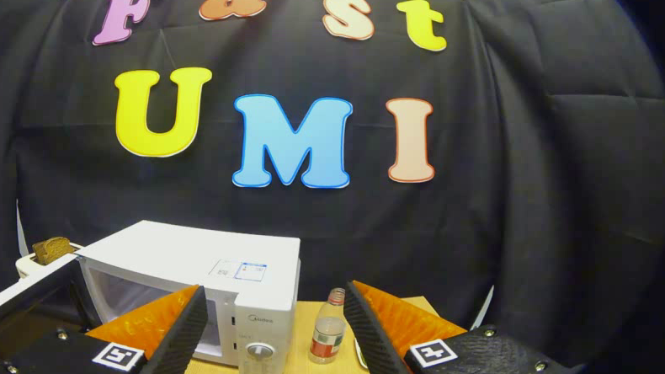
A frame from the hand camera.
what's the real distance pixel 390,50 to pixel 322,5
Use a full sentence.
The actual distance between pixel 390,50 and pixel 322,5 is close to 0.289 metres.
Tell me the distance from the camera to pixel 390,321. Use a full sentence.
The distance from the camera to pixel 390,321 is 0.107 metres.
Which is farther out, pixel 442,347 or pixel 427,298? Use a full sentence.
Of pixel 442,347 and pixel 427,298, the one farther from the camera is pixel 427,298.
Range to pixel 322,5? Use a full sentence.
Judging by eye, pixel 322,5 is 0.728 metres from the camera.
